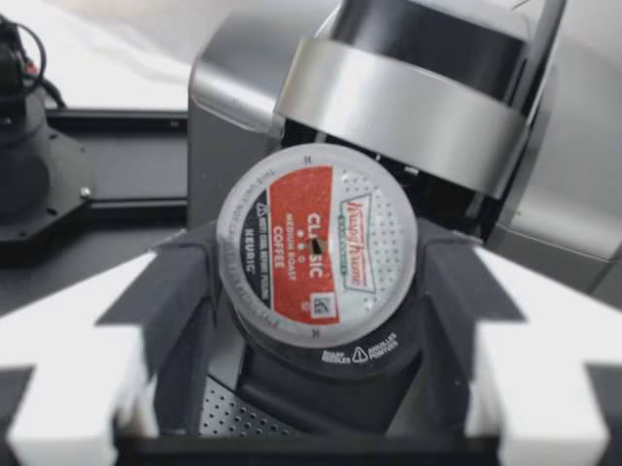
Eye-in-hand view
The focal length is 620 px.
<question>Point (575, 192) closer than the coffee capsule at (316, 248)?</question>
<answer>No.</answer>
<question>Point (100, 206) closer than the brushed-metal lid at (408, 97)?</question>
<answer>No.</answer>
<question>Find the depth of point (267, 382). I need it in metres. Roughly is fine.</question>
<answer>Approx. 0.48 m.</answer>
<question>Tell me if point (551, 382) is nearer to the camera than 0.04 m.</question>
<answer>No.</answer>
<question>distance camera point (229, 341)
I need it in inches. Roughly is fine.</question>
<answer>Approx. 18 in.</answer>
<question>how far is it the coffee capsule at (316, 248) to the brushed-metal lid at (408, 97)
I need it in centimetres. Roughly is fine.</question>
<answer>Approx. 11 cm.</answer>
